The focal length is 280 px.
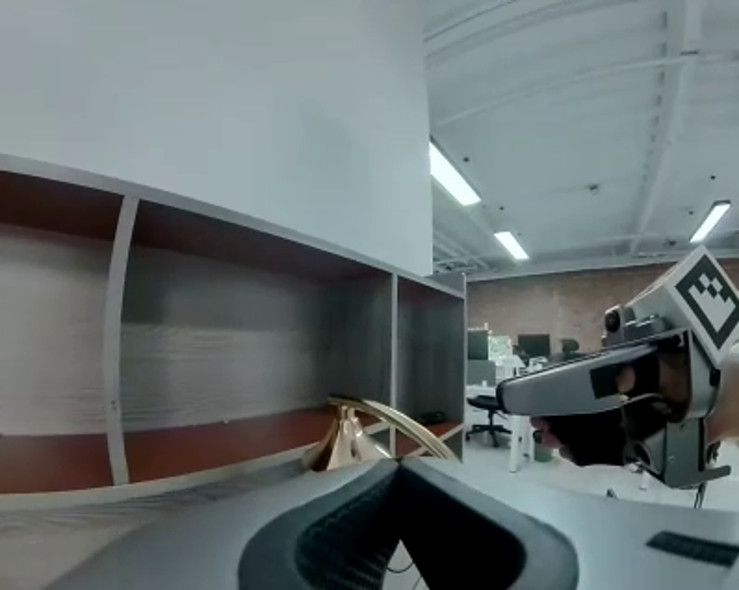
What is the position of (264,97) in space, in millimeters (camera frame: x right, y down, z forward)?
(-188, -355, 444)

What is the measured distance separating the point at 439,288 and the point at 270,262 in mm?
308

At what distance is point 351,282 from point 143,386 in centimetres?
33.6

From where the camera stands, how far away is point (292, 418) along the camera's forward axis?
376 mm

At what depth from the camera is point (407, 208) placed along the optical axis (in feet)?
2.48

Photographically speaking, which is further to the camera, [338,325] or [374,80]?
[374,80]

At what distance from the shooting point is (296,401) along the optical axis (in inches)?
16.86

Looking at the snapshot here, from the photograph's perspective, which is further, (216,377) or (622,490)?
(622,490)

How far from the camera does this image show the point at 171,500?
0.871 ft

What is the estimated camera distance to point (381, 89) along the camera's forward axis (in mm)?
733

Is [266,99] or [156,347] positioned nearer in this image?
[156,347]

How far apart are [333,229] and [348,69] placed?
45.8 centimetres

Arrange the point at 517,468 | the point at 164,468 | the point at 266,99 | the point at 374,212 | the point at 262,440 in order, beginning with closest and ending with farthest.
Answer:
the point at 164,468, the point at 262,440, the point at 266,99, the point at 374,212, the point at 517,468

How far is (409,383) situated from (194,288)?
0.51 metres

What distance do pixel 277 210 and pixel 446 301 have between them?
0.41 metres

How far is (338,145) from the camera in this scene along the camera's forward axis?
1.885ft

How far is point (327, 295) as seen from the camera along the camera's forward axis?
50.7 centimetres

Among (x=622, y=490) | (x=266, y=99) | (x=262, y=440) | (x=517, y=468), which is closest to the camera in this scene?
(x=262, y=440)

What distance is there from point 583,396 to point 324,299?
42.3cm

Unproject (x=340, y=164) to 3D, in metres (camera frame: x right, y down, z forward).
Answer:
(-0.062, -0.277, 0.574)

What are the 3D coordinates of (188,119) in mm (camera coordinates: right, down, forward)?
(-263, -260, 345)

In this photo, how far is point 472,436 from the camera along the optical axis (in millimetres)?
3479

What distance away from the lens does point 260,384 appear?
388mm
